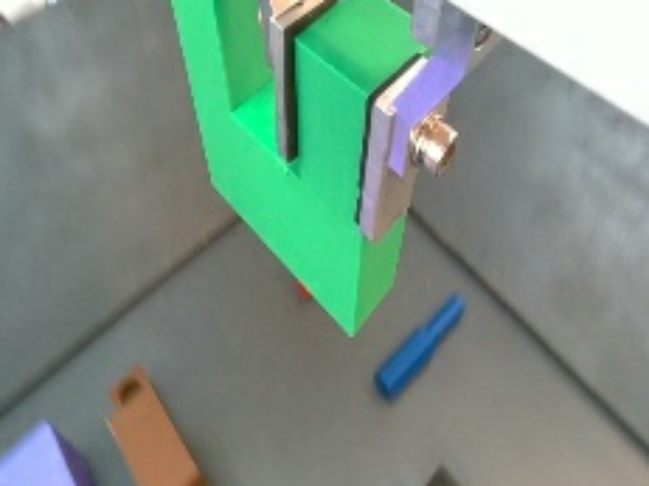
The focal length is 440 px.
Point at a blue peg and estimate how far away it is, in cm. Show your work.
Pixel: (425, 344)
Edge pixels: (378, 392), (465, 305)
Apparent span = sqrt((465 - 378)^2 + (392 - 305)^2) = 123 px
Real span ≈ 10.4 cm
Distance = focal length * real span / apparent span = 440 * 10.4 / 123 = 37.2 cm
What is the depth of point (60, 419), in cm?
37.8
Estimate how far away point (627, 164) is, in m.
0.337
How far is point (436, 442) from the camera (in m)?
0.365
